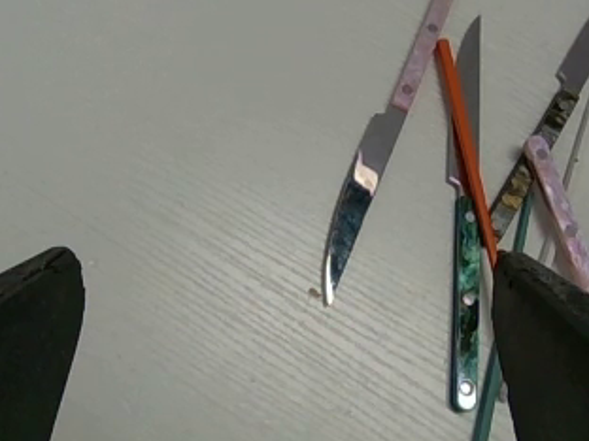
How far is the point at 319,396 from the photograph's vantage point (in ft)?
1.22

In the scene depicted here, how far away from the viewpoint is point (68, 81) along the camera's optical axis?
398 millimetres

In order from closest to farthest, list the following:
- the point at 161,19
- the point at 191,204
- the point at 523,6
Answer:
the point at 191,204
the point at 161,19
the point at 523,6

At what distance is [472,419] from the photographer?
0.38m

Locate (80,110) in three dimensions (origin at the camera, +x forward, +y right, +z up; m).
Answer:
(0.394, -0.114, 0.059)

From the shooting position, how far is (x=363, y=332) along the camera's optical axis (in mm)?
385

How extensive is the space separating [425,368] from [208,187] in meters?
0.15

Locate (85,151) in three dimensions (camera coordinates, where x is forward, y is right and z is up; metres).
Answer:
(0.388, -0.109, 0.036)

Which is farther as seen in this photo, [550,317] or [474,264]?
[474,264]

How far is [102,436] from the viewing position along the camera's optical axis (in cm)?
35.2

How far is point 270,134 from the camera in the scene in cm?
40.7

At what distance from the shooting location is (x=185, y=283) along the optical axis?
14.87 inches

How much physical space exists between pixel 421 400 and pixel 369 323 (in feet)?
0.15

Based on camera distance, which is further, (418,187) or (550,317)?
(418,187)

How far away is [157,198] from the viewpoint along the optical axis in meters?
0.39

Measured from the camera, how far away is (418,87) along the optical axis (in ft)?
1.41

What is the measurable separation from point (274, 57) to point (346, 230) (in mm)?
109

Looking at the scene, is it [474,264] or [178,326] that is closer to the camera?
[178,326]

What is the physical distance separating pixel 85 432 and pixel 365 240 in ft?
0.55

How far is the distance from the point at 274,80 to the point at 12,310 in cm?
31.6

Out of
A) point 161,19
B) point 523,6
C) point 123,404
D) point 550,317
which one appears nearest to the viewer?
point 550,317

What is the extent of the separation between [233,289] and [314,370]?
0.06 metres

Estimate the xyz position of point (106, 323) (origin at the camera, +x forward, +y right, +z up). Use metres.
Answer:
(0.366, -0.092, -0.050)
